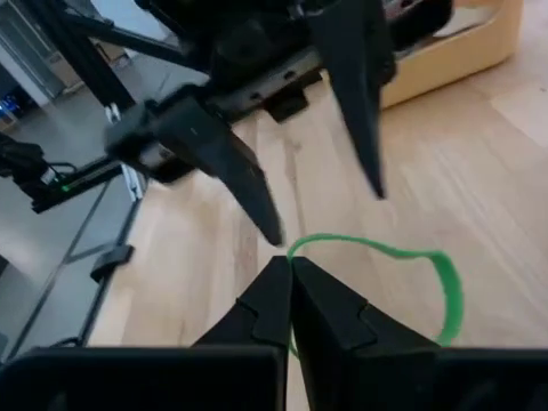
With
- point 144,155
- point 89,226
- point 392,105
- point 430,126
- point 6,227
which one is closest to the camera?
point 144,155

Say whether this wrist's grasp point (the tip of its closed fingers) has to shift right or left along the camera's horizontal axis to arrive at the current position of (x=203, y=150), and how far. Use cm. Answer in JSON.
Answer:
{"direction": "left", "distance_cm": 3.7}

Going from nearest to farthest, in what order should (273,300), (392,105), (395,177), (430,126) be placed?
(273,300) < (395,177) < (430,126) < (392,105)

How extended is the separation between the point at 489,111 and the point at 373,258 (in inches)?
7.03

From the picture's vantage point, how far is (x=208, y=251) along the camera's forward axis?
0.364 metres

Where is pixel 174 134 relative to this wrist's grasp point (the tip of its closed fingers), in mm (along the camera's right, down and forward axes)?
(-51, -53, 65)

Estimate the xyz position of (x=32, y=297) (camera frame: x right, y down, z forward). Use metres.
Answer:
(-1.434, 0.545, 2.100)

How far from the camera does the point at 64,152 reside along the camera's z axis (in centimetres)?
336.1

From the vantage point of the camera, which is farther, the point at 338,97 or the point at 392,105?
the point at 392,105

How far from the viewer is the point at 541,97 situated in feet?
1.053

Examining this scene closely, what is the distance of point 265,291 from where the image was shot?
80 millimetres

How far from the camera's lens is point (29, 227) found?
297.0 cm

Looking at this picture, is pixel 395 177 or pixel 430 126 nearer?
pixel 395 177

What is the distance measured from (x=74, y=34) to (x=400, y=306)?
50.8 cm

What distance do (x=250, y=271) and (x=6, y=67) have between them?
556.3 centimetres

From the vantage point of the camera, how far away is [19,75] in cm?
448.7

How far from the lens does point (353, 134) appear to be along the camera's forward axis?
0.151 m

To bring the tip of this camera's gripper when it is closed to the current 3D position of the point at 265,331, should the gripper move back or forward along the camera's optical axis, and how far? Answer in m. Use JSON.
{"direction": "back", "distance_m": 0.046}

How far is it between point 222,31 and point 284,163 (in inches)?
9.92

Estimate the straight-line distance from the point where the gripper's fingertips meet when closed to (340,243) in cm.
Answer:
19.5

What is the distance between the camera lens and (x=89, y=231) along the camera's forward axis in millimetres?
2424

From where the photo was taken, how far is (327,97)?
491 mm

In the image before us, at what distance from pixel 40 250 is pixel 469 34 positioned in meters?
2.912

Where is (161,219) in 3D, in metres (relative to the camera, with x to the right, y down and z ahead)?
(-0.139, 0.017, 0.449)

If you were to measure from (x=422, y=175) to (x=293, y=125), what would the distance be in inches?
8.06

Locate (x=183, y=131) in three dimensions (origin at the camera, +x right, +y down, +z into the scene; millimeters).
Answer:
(-43, -35, 174)

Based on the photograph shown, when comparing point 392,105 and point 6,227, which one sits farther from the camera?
point 6,227
